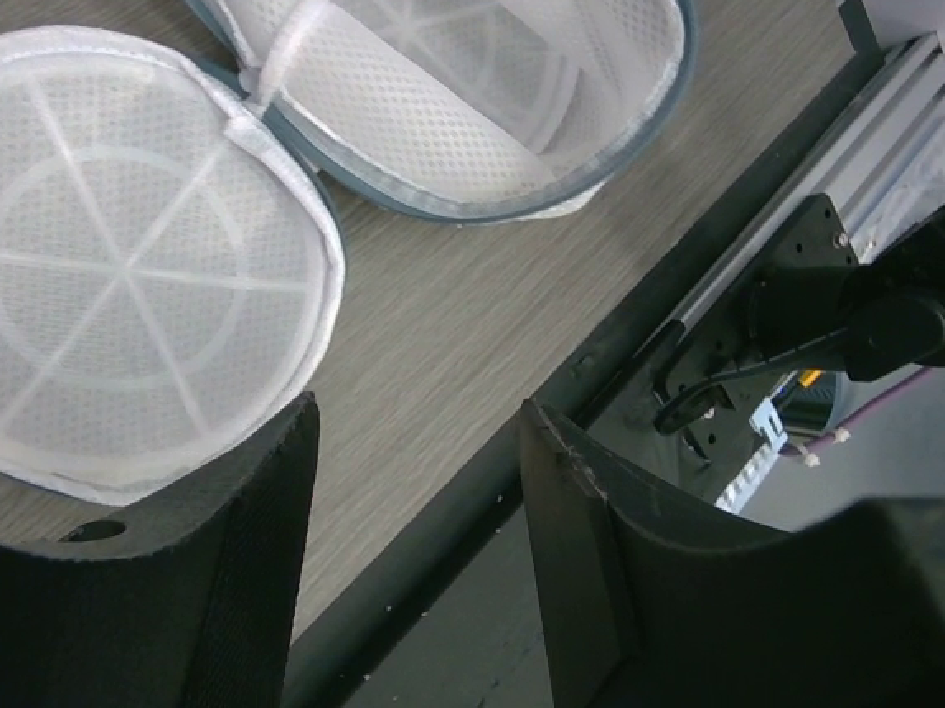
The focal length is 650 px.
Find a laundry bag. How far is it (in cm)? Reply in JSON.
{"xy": [475, 76], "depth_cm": 31.7}
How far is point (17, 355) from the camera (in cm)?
22.8
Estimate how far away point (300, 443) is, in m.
0.12
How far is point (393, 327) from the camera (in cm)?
30.0
